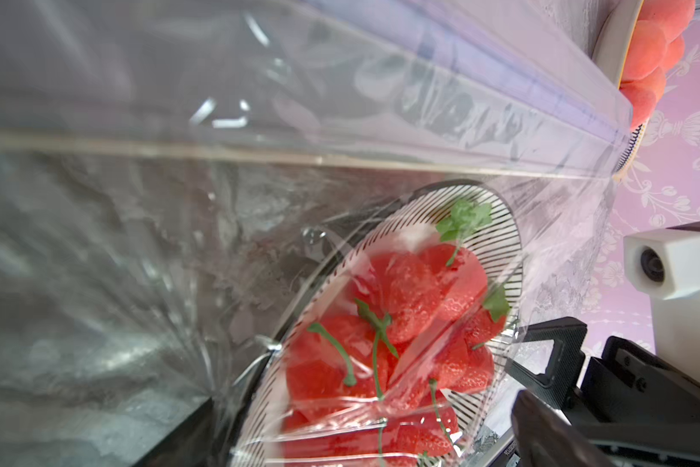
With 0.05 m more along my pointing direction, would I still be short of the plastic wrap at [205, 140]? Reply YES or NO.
NO

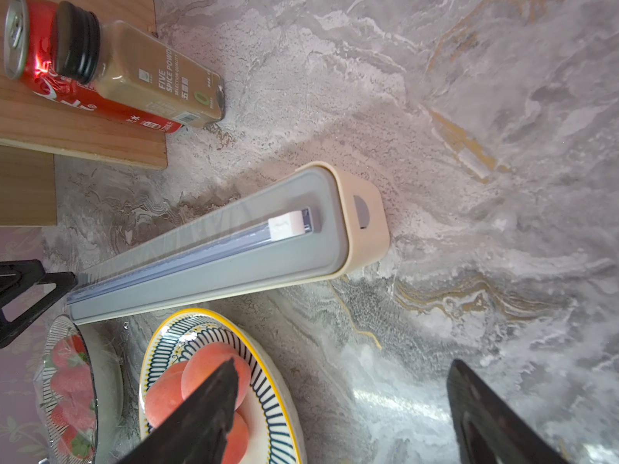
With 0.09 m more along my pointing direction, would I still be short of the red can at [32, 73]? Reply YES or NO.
YES

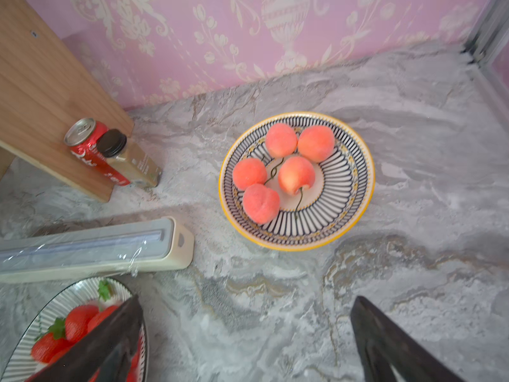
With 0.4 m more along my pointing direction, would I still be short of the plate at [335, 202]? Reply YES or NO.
NO

